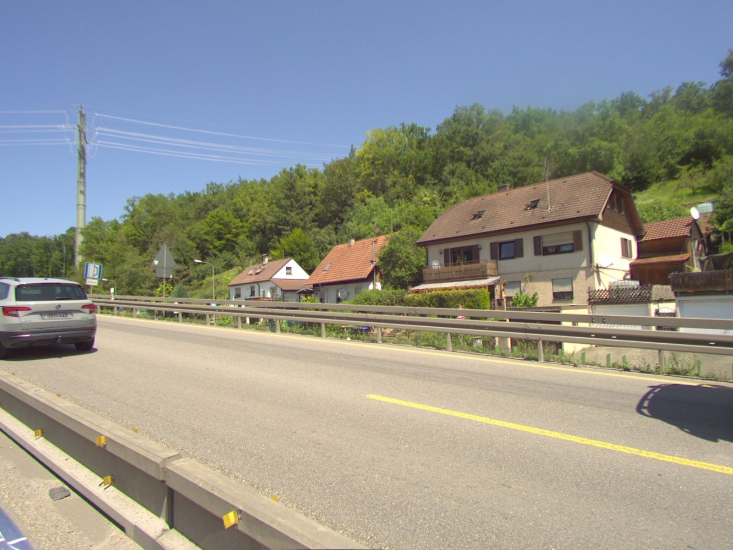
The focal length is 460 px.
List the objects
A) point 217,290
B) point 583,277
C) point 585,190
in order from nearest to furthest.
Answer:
point 583,277 → point 585,190 → point 217,290

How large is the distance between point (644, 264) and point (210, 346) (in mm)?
30886

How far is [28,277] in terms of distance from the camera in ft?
27.2

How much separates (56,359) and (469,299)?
76.5 ft

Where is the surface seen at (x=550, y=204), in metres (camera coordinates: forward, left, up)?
(30.94, -12.14, 4.56)

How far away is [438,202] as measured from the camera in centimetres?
6718

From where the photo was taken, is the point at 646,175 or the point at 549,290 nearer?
the point at 549,290

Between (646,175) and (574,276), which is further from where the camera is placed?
(646,175)

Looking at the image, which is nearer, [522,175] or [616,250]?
[616,250]

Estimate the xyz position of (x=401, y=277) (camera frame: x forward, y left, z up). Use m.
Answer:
(37.84, -2.80, -0.15)

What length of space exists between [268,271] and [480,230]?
34.7m

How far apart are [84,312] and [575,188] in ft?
101

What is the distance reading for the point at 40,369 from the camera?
7.73 m

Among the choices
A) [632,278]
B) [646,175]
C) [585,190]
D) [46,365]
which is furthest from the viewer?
[646,175]

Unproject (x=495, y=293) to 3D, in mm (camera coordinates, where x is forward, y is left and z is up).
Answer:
(31637, -8768, -1184)

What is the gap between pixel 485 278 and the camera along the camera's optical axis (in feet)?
100

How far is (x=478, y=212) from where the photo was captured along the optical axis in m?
35.3

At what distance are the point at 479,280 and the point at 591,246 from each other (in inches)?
272

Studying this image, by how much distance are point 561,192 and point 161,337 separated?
27.8m

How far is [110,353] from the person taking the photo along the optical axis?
8.71 m

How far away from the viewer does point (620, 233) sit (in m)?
31.5

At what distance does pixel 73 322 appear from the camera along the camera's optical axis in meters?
7.72

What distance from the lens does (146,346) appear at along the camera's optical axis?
1064cm
